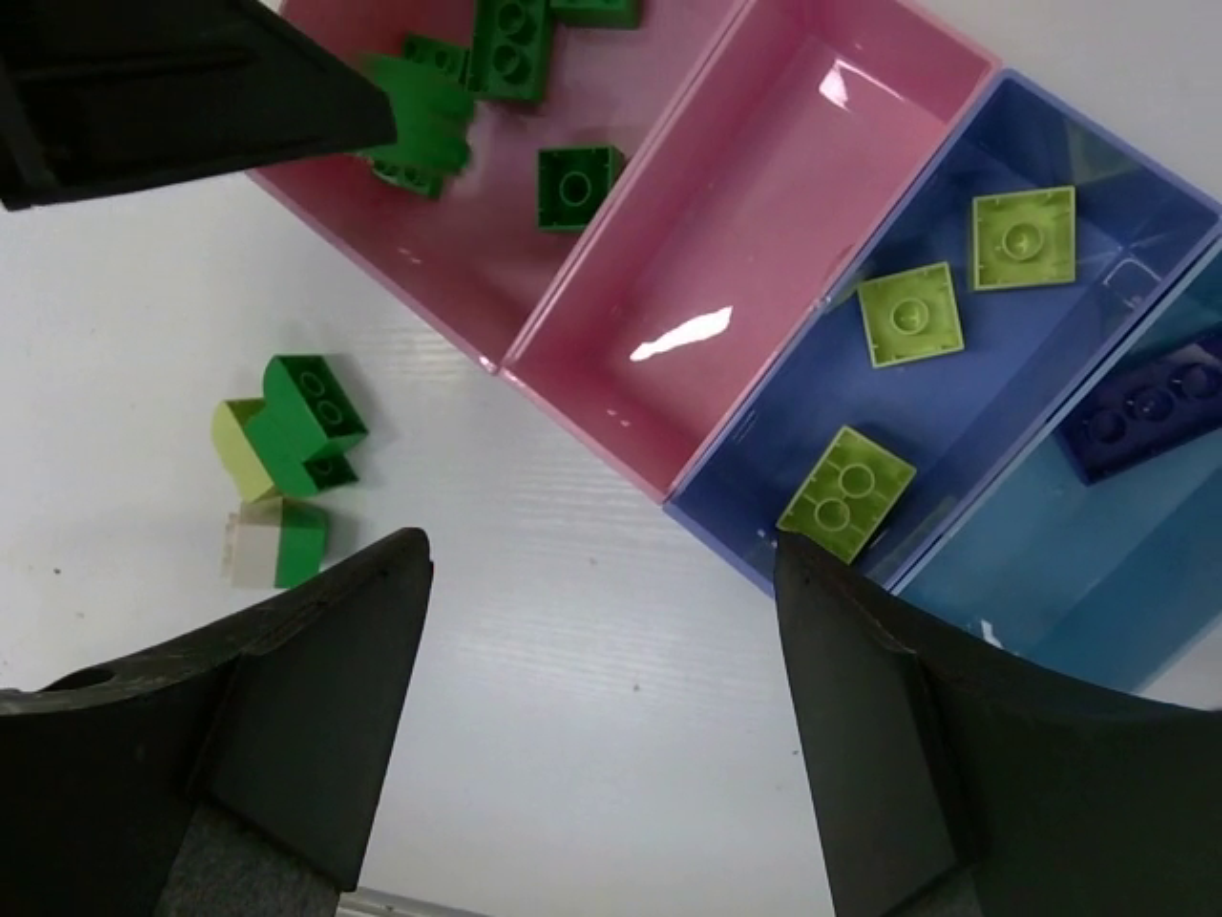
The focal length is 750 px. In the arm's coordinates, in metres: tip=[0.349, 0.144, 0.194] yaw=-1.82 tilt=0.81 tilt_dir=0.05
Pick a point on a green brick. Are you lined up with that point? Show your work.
Green brick: at (854, 486)
Spot straight below the gripper: (742, 458)
Gap right in the image ≈ 0.045 m
Gap up in the image ≈ -0.008 m
Image right, in the arm's axes = (cos(yaw), sin(yaw)) = (cos(-1.82), sin(-1.82)) = (-0.247, -0.969)
Image up, in the arm's axes = (-sin(yaw), cos(yaw)) = (0.969, -0.247)
Move = gap right * image right + gap up * image up = 0.045 * (-0.247, -0.969) + (-0.008) * (0.969, -0.247) = (-0.019, -0.042) m
Goal = tip + move = (0.349, 0.144) + (-0.019, -0.042) = (0.330, 0.102) m
Length of the move = sqrt((-0.019)^2 + (-0.042)^2) = 0.046 m
Lined up (within 0.02 m)? 0.046 >= 0.02, so no
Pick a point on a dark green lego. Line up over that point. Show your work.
Dark green lego: at (510, 46)
Spot straight below the gripper: (742, 458)
Gap right in the image ≈ -0.094 m
Gap up in the image ≈ 0.168 m
Image right, in the arm's axes = (cos(yaw), sin(yaw)) = (cos(-1.82), sin(-1.82)) = (-0.247, -0.969)
Image up, in the arm's axes = (-sin(yaw), cos(yaw)) = (0.969, -0.247)
Move = gap right * image right + gap up * image up = -0.094 * (-0.247, -0.969) + 0.168 * (0.969, -0.247) = (0.186, 0.050) m
Goal = tip + move = (0.349, 0.144) + (0.186, 0.050) = (0.535, 0.194) m
Length of the move = sqrt(0.186^2 + 0.050^2) = 0.193 m
Already lined up (within 0.02 m)? 0.193 >= 0.02, so no
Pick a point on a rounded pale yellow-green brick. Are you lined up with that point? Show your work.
Rounded pale yellow-green brick: at (235, 449)
Spot straight below the gripper: (742, 458)
Gap right in the image ≈ -0.235 m
Gap up in the image ≈ -0.002 m
Image right, in the arm's axes = (cos(yaw), sin(yaw)) = (cos(-1.82), sin(-1.82)) = (-0.247, -0.969)
Image up, in the arm's axes = (-sin(yaw), cos(yaw)) = (0.969, -0.247)
Move = gap right * image right + gap up * image up = -0.235 * (-0.247, -0.969) + (-0.002) * (0.969, -0.247) = (0.056, 0.228) m
Goal = tip + move = (0.349, 0.144) + (0.056, 0.228) = (0.405, 0.372) m
Length of the move = sqrt(0.056^2 + 0.228^2) = 0.235 m
Lined up (within 0.02 m)? 0.235 >= 0.02, so no
